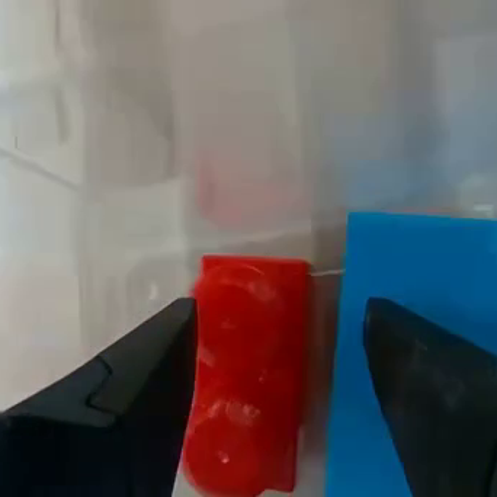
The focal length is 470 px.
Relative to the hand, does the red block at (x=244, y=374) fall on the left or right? left
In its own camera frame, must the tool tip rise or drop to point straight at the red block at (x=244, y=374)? down
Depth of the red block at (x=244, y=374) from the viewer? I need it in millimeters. 125 millimetres
